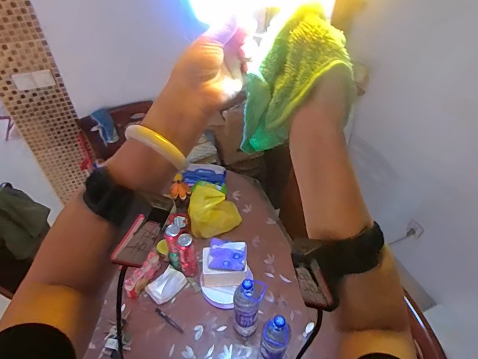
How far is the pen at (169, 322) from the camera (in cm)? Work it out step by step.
Edge pixels: (155, 308), (183, 332)
True size parallel to the image plane ≈ 13.9 cm
Size in the image = sqrt((183 - 155)^2 + (332 - 308)^2) = 37 px
Focal length ≈ 310 px
Distance from the camera = focal length * true size / size in the image = 310 * 13.9 / 37 = 116.5 cm
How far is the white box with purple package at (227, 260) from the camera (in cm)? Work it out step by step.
Edge pixels: (217, 238), (217, 287)
True size parallel to the image plane ≈ 18.8 cm
Size in the image = 287 - 238 = 49 px
Distance from the camera = focal length * true size / size in the image = 310 * 18.8 / 49 = 118.9 cm
